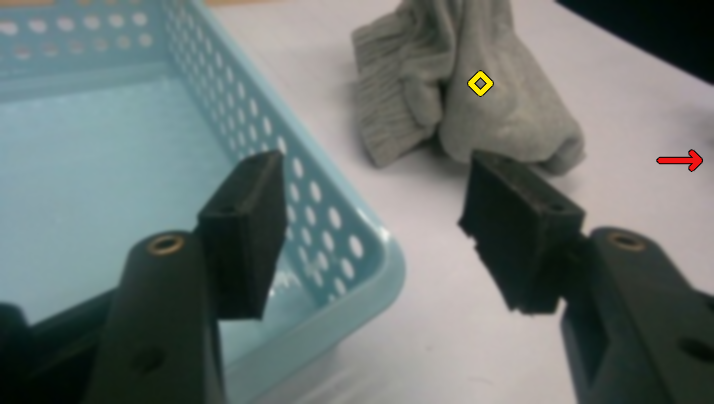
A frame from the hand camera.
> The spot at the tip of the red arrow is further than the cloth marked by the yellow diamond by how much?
0.131 m
